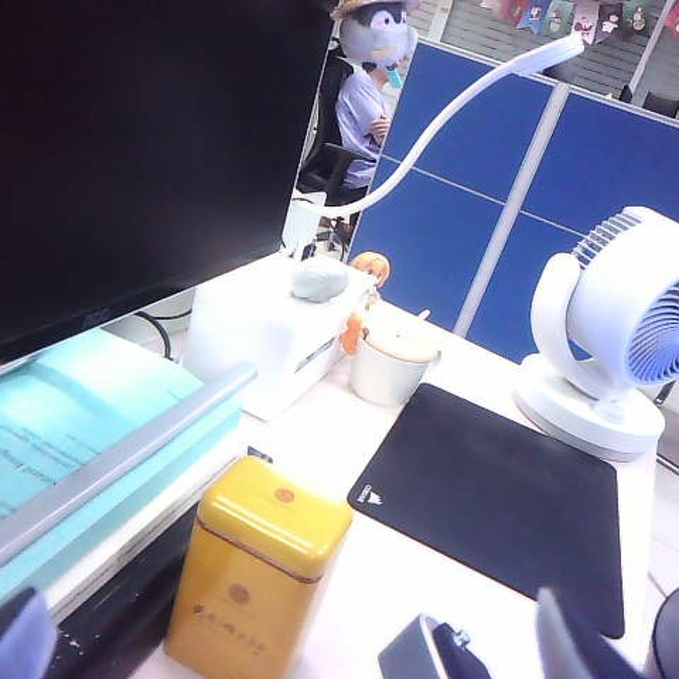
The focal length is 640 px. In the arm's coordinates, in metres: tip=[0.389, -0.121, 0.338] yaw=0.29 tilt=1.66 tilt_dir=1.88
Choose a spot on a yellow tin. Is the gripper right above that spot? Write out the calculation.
Yellow tin: pixel (258, 573)
Where the gripper would land: below the image
Error right in the image: about -0.006 m
Error up in the image: about 0.215 m
Image right, in the arm's axes = (cos(yaw), sin(yaw)) = (cos(0.29), sin(0.29)) = (0.958, 0.286)
Image up, in the arm's axes = (-sin(yaw), cos(yaw)) = (-0.286, 0.958)
Move = error right * image right + error up * image up = -0.006 * (0.958, 0.286) + 0.215 * (-0.286, 0.958) = (-0.067, 0.204) m
Goal = tip + move = (0.389, -0.121) + (-0.067, 0.204) = (0.322, 0.083) m
Distance to move = sqrt((-0.067)^2 + 0.204^2) = 0.215 m
Lined up (within 0.02 m)? 0.215 >= 0.02, so no
